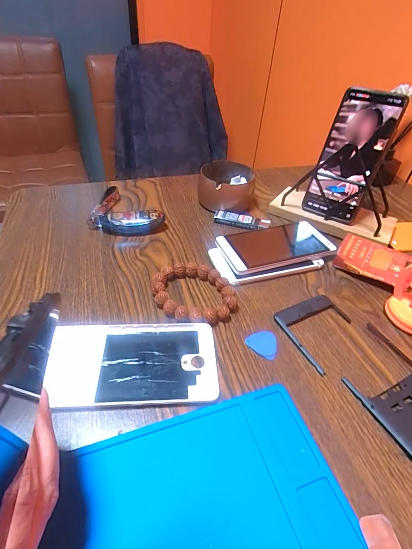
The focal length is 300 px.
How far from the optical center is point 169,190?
20.04 inches

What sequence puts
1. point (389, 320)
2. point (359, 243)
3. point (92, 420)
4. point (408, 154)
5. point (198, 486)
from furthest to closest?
1. point (408, 154)
2. point (359, 243)
3. point (389, 320)
4. point (92, 420)
5. point (198, 486)

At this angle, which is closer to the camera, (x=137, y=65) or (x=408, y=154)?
(x=408, y=154)

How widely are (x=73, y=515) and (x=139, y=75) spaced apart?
1.018 metres

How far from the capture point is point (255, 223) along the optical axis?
17.06 inches

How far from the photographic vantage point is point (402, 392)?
266 millimetres

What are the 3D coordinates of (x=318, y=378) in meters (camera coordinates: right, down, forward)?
(0.099, 0.091, 0.275)

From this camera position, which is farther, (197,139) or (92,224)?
(197,139)

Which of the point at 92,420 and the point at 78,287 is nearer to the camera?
the point at 92,420

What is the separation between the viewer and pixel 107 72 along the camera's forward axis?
0.891 m

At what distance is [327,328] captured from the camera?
315mm

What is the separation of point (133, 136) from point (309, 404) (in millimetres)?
887

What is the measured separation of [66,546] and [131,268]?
0.245 metres

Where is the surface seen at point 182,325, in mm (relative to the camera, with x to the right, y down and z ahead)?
(-23, 49, 299)

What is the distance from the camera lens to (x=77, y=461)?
0.213m

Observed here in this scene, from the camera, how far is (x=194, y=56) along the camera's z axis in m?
0.921

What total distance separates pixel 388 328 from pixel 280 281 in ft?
0.389

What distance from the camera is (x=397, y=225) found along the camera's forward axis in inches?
18.00

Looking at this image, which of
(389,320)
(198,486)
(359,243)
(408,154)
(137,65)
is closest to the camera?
(198,486)

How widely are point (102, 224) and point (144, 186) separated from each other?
0.139 m

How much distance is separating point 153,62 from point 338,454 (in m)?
0.998

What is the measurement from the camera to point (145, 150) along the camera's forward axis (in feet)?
3.055

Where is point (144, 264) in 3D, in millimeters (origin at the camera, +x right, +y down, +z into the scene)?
(-75, -13, 371)
